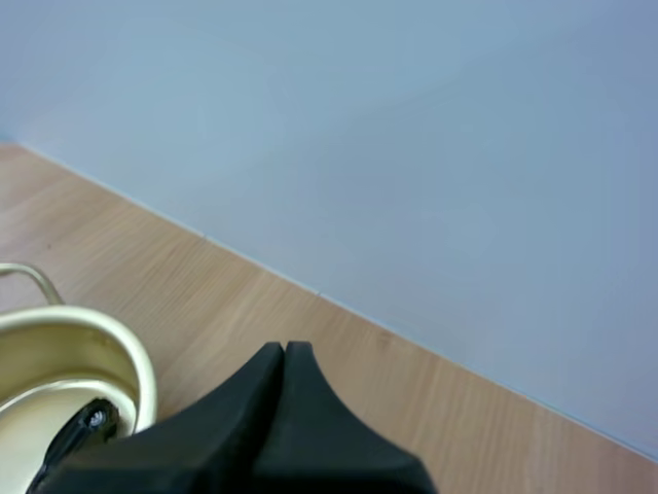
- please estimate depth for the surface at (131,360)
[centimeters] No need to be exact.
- 24 centimeters.
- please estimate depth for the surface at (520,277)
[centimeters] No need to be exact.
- 25 centimeters.
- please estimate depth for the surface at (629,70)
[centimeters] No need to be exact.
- 16 centimeters.
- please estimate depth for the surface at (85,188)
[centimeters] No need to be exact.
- 46 centimeters.
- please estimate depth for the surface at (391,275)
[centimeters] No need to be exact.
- 31 centimeters.
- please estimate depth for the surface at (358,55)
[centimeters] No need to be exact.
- 21 centimeters.
